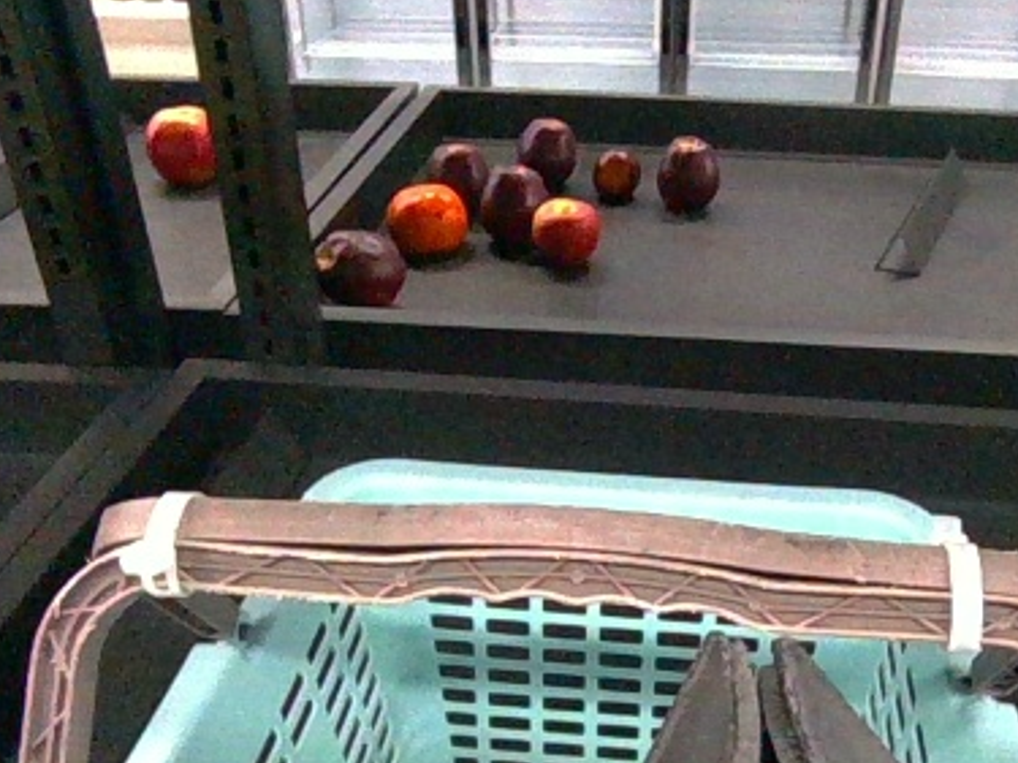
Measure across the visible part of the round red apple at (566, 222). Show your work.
True size ≈ 7.5 cm
Edges: (566, 199), (566, 267)
Size in pixels = 267 − 199 = 68 px
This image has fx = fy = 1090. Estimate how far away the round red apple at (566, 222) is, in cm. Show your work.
Depth = focal length × true size / size in pixels = 1090 × 7.5 / 68 = 120.2 cm
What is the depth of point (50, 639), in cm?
28.6
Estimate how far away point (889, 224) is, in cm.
134.7
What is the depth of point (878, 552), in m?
0.277
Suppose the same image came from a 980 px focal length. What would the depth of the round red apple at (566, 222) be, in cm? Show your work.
Depth = focal length × true size / size in pixels = 980 × 7.5 / 68 = 108.1 cm
